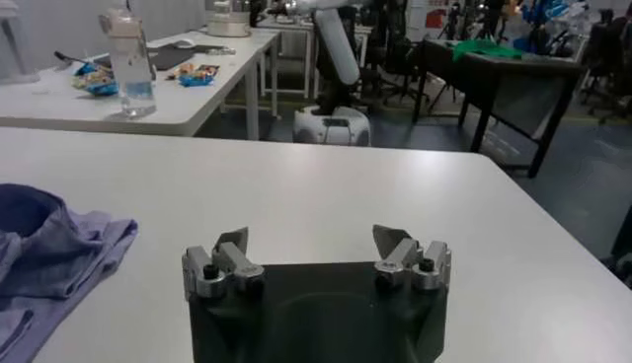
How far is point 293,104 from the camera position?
138.80 inches

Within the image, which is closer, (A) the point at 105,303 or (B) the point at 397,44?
(A) the point at 105,303

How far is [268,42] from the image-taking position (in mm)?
2002

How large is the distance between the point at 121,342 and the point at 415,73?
3.73 m

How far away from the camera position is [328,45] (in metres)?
2.10

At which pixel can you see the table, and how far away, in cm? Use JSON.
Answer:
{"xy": [326, 198], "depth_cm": 46.5}

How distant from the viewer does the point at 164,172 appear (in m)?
0.50

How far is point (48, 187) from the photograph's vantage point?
44.7cm

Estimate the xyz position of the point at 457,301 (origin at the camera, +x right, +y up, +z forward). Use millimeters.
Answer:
(135, -114, 319)

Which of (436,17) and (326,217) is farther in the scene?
(436,17)

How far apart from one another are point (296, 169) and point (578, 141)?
3555 mm

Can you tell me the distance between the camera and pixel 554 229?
432 millimetres

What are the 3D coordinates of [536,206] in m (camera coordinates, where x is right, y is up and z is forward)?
(0.319, -0.032, 0.477)

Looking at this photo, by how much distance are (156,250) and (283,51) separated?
4.97 m

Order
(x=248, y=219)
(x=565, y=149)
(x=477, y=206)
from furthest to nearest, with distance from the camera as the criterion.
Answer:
1. (x=565, y=149)
2. (x=477, y=206)
3. (x=248, y=219)

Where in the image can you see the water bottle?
[129,62]

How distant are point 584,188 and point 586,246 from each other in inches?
29.39

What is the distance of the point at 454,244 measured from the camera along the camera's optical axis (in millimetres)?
394

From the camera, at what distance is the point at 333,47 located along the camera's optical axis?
6.873 ft
